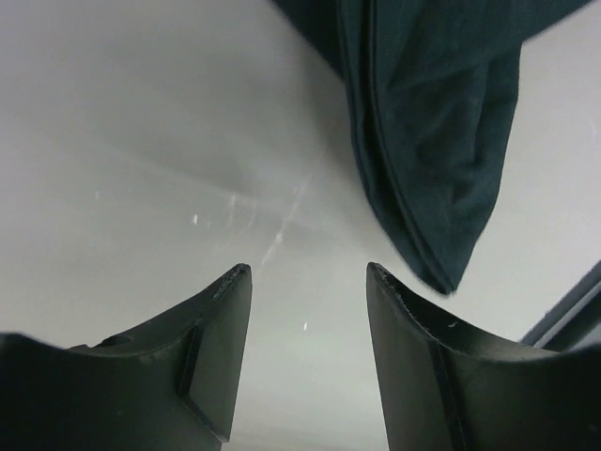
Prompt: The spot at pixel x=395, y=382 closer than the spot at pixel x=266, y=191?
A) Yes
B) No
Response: A

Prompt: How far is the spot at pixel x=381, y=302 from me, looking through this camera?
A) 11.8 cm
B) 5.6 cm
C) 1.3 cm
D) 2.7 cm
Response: A

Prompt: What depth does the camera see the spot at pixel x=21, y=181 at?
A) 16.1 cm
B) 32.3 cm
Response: A

